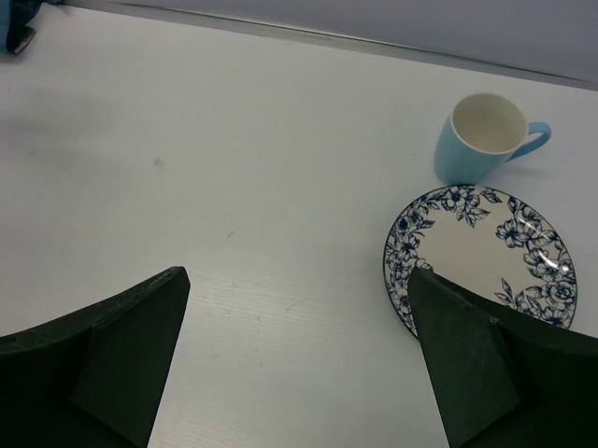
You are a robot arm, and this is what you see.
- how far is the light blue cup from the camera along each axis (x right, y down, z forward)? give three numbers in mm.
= (226, -107, 437)
